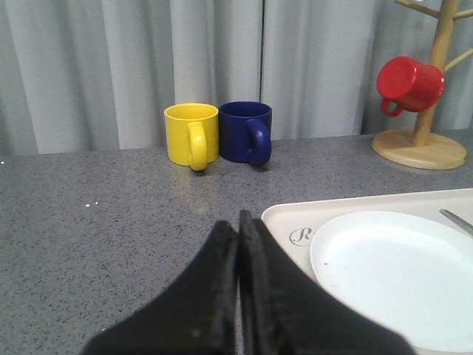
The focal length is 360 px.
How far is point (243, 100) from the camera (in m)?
0.647
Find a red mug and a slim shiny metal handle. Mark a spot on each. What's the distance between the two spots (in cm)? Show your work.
Red mug: pixel (411, 84), depth ≈ 51.5 cm
Slim shiny metal handle: pixel (459, 221), depth ≈ 44.4 cm
Difference across the image ≈ 18.2 cm
Depth difference = 51.5 − 44.4 = 7.1 cm
Straight-line distance = √(difference across the image² + depth difference²) = √(18.2² + 7.1²) = 19.5 cm
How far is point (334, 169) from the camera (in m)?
0.577
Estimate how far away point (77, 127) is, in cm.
64.0
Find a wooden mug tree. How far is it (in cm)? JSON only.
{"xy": [417, 148], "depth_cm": 62.3}
